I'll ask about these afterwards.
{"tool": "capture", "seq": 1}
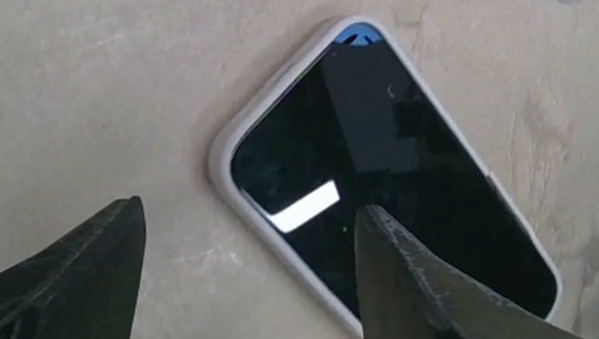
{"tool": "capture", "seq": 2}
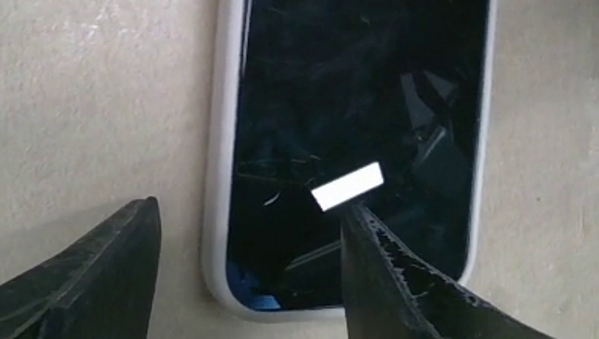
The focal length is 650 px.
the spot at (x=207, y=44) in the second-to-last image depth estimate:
20 cm
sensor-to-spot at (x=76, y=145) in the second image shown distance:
14 cm
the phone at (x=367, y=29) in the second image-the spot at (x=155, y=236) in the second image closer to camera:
the spot at (x=155, y=236) in the second image
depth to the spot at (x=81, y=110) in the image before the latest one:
18 cm
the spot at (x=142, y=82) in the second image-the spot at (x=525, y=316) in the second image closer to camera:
the spot at (x=142, y=82) in the second image
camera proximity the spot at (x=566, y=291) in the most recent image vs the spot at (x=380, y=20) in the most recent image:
the spot at (x=380, y=20) in the most recent image
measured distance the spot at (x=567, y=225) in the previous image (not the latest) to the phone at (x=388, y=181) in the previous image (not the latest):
10 cm
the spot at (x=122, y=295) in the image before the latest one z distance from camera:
13 cm
